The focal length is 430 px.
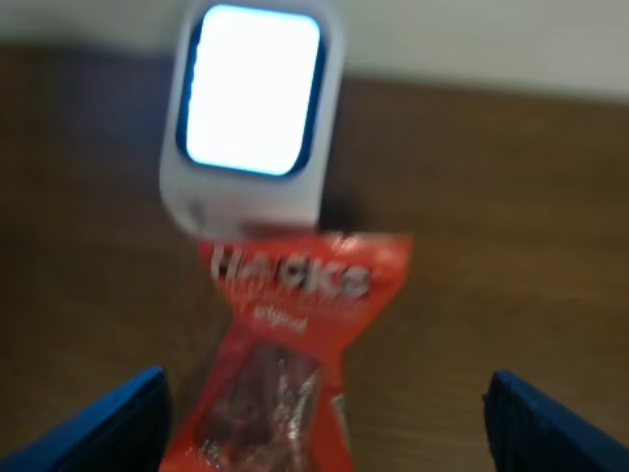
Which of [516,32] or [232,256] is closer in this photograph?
[232,256]

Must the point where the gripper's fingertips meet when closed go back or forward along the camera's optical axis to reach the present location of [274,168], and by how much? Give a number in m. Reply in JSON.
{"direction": "forward", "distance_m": 0.128}

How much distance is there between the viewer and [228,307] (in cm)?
27.2

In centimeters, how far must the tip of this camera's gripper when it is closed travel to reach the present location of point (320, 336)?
12.9

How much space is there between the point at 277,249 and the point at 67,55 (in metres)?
0.257

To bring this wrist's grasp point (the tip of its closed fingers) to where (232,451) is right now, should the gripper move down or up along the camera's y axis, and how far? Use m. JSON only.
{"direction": "down", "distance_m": 0.084}

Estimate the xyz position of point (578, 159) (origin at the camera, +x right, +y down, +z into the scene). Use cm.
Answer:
(18.3, -5.3, 28.7)

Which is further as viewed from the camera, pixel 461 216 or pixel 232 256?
pixel 461 216

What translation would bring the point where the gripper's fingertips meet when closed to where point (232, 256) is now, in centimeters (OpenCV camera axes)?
(-4.5, -2.4, 12.8)

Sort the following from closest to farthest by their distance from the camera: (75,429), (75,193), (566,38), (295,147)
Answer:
(75,429) < (295,147) < (566,38) < (75,193)

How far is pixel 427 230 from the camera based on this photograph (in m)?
0.279

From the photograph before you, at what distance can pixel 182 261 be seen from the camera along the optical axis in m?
0.282

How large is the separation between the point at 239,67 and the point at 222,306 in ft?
0.469

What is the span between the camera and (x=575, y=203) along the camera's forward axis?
278 mm

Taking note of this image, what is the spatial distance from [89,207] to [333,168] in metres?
0.171

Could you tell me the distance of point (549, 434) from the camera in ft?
0.221

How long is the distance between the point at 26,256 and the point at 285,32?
0.225 meters

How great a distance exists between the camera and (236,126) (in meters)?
0.225

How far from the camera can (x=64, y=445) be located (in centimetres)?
6.2

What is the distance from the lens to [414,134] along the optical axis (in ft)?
0.982

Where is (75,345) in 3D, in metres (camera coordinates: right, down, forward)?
(-0.150, 0.069, 0.271)

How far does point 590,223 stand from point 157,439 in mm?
288

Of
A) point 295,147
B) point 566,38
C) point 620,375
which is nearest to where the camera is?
point 295,147

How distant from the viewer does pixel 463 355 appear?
0.837ft

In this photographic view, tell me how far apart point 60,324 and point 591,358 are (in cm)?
33.1

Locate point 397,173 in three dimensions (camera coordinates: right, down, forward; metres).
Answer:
(0.058, -0.043, 0.291)
